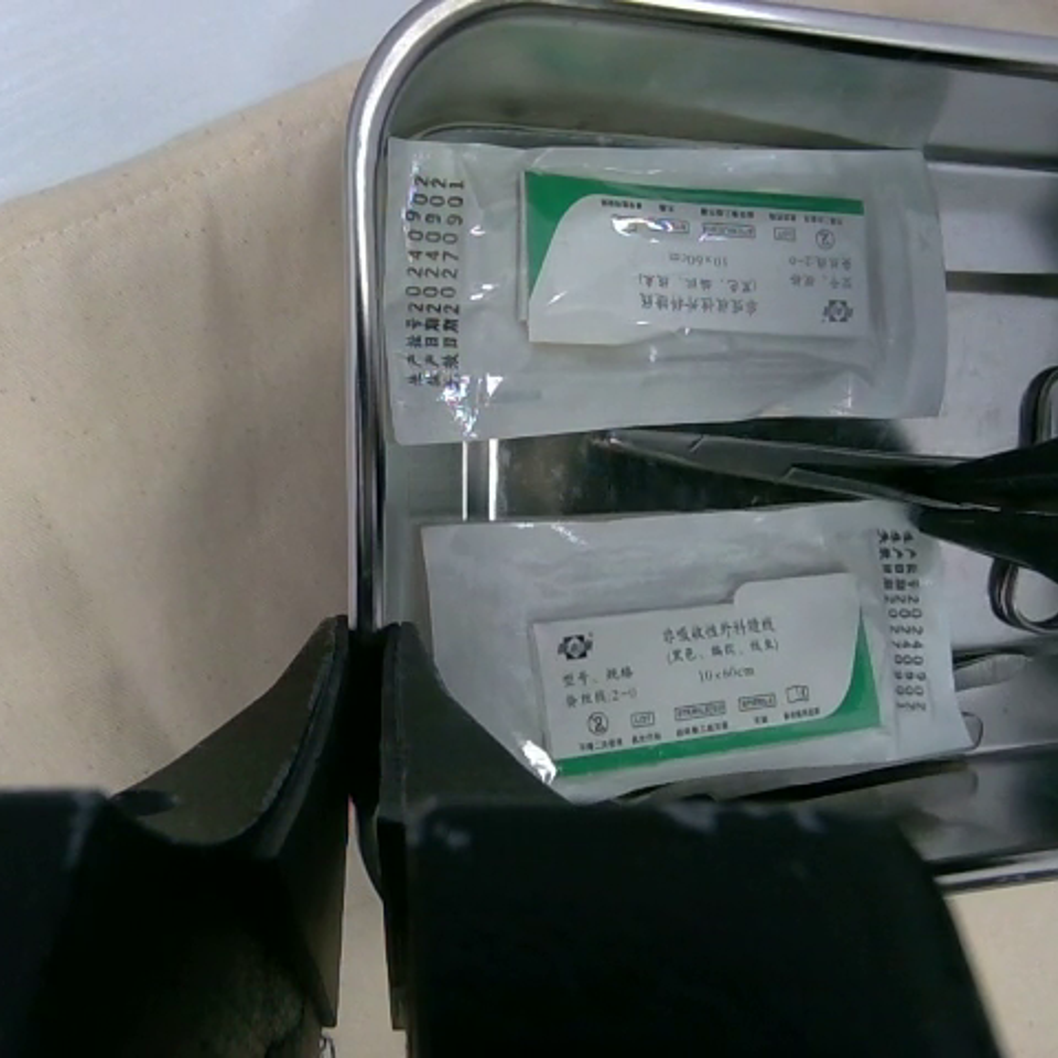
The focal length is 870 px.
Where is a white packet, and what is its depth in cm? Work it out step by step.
Pixel: (662, 649)
Edges: (684, 514), (708, 775)
Apparent size = √((708 - 684)² + (775 - 514)²) = 262 px
Actual size ≈ 5.6 cm
Distance from the camera = focal length · actual size / apparent size = 870 · 5.6 / 262 = 18.6 cm
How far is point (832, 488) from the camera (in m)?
0.20
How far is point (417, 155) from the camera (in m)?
0.17
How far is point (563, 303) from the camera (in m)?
0.18
